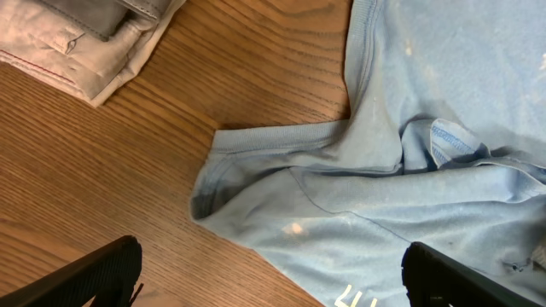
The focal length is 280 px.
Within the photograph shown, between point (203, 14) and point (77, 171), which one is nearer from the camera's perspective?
point (203, 14)

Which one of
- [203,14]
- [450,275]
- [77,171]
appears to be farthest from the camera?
[77,171]

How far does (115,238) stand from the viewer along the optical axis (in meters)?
0.238

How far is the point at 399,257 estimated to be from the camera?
238 millimetres

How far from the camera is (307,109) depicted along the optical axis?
0.220m

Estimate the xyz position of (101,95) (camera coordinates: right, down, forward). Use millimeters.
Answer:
(-123, -42, 195)

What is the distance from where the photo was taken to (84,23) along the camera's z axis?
5.83 inches

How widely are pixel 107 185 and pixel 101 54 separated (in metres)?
0.111

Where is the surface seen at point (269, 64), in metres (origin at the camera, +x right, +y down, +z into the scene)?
(-0.004, -0.069, 0.214)

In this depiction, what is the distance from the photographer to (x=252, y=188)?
0.735ft

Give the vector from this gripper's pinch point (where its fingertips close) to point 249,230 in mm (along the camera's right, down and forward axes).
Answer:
(-19, 30, 134)

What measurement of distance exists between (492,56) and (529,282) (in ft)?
0.656

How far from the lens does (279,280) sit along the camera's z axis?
0.807ft

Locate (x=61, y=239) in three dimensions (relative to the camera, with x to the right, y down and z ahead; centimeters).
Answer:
(-18.4, 7.4, 23.8)

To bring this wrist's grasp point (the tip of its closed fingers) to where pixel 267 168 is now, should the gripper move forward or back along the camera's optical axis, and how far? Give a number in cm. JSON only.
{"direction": "forward", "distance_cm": 12.8}

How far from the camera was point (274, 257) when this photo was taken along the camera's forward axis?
9.37 inches

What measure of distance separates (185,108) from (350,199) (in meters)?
0.150

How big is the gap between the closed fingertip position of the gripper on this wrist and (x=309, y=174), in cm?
13.4

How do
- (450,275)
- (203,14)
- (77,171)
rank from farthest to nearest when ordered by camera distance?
(77,171) > (203,14) > (450,275)

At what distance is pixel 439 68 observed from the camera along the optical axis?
0.215 metres

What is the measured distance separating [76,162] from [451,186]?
0.990 ft

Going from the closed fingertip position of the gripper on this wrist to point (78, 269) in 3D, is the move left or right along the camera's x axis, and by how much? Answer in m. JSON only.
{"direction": "left", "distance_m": 0.047}

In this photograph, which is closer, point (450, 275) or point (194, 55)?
point (450, 275)

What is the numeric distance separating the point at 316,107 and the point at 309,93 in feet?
0.040

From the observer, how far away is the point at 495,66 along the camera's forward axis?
0.215 metres

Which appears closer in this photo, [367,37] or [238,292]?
[367,37]

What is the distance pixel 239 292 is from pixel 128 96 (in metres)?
0.191
